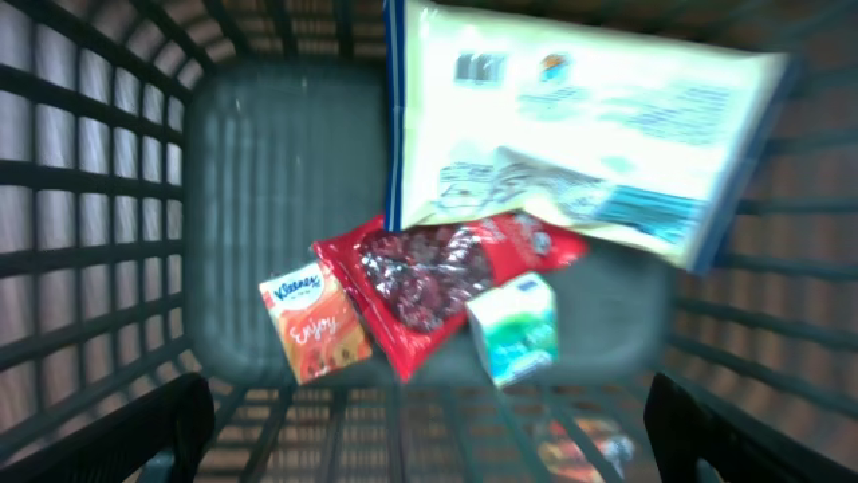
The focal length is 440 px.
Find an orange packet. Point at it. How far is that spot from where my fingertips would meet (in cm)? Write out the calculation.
Where the fingertips would meet: pixel (425, 396), depth ≈ 9.5 cm
Orange packet: pixel (309, 303), depth ≈ 28.6 cm
Ahead = object depth − fingertip depth = 28.6 − 9.5 = 19.1 cm
Right of the fingertips ≈ -7.8 cm
Down from the fingertips ≈ 0.7 cm
Distance = √(ahead² + right² + down²) = √(19.1² + (-7.8)² + 0.7²) = 20.6 cm
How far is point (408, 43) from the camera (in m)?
0.226
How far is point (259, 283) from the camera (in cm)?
30.9
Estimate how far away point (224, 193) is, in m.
0.304
